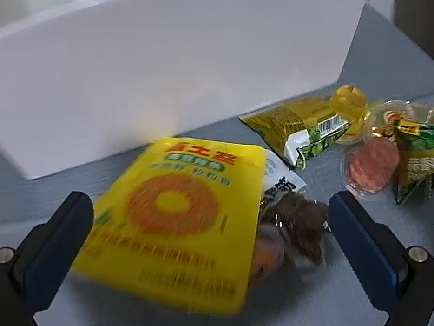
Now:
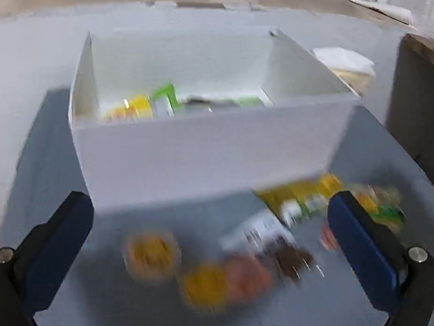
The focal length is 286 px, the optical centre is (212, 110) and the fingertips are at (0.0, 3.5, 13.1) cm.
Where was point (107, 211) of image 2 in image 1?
[43, 171]
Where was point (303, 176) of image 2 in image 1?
[309, 91]
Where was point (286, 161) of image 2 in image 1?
[281, 68]
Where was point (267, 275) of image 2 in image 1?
[270, 252]
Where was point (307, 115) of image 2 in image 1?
out of view
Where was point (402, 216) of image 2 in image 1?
out of view
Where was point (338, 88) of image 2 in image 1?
out of view
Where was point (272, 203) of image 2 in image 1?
[268, 134]
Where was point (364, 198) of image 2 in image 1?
[397, 117]
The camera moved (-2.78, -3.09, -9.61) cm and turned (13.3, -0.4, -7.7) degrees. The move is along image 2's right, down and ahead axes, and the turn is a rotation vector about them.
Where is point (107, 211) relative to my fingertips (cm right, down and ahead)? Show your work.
In image 1: (43, 171)
Lens distortion: too large to triangulate
Depth ≈ 26.9 cm
Right of the camera ≈ -10.9 cm
Down from the camera ≈ 10.4 cm
From the fingertips = (right, down, depth) - fingertips = (-10.9, 10.4, 26.9) - (0.0, 3.5, 13.1) = (-10.9, 6.9, 13.8) cm
If I closed now, would that point be between the fingertips? no
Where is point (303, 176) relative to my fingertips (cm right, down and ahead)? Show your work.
In image 1: (309, 91)
Lens distortion: small
With the camera's turn undone = (309, 91) rotated by (-13.3, 0.4, 7.7) degrees = (310, 171)
Shift in x = 310 - 303 = 7 px, too small to triangulate
Depth ≈ 33.9 cm
Right of the camera ≈ 11.4 cm
Down from the camera ≈ 8.2 cm
From the fingertips = (right, down, depth) - fingertips = (11.4, 8.2, 33.9) - (0.0, 3.5, 13.1) = (11.4, 4.7, 20.8) cm
If I closed now, would that point be between the fingertips? no
